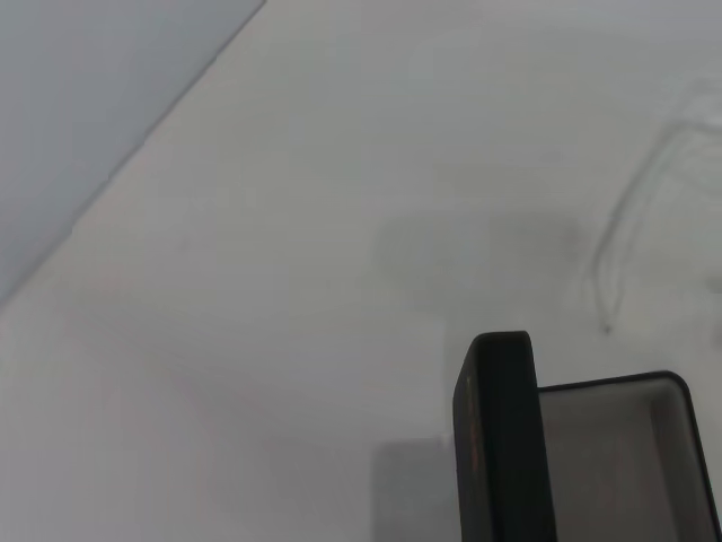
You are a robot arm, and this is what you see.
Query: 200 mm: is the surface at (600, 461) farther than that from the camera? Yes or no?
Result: Yes
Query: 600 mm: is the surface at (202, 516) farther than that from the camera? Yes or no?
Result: No
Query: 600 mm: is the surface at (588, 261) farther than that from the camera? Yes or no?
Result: No
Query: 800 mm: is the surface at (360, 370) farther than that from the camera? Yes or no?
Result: No
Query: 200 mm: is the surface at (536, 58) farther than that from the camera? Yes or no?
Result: Yes
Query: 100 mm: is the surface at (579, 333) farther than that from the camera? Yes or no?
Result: Yes
